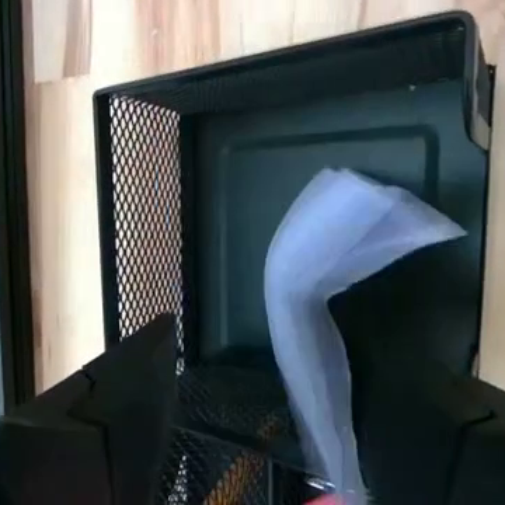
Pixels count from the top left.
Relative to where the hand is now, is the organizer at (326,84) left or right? right
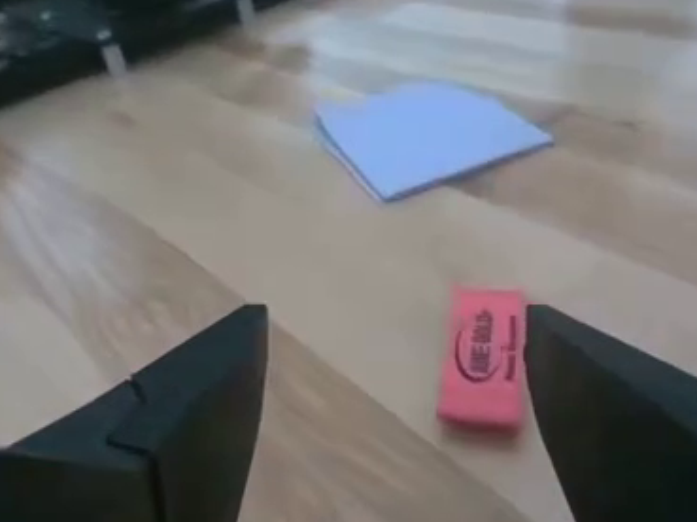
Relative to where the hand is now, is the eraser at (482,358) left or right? right
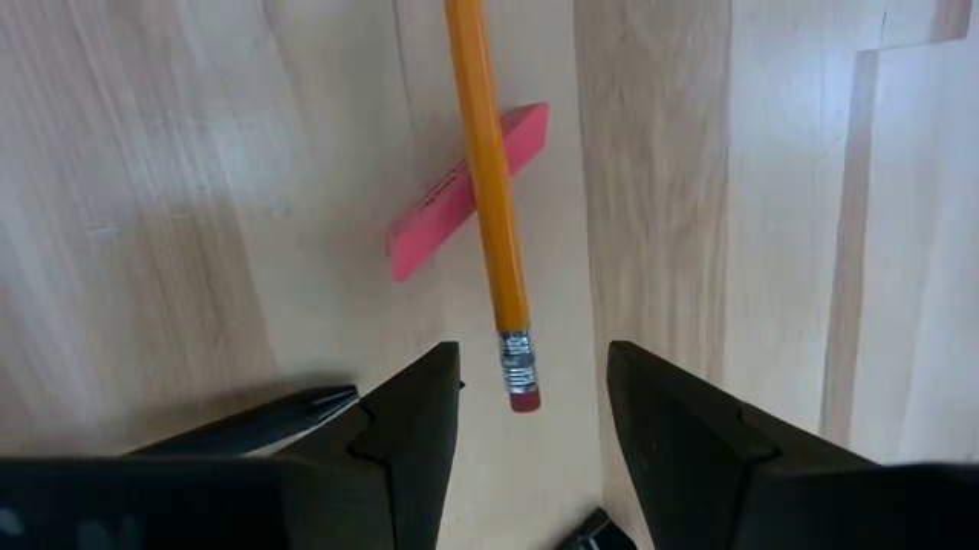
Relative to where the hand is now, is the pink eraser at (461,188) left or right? left
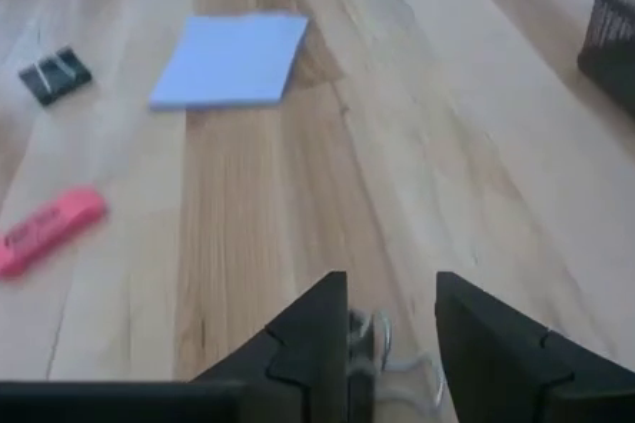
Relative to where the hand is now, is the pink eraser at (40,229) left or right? left
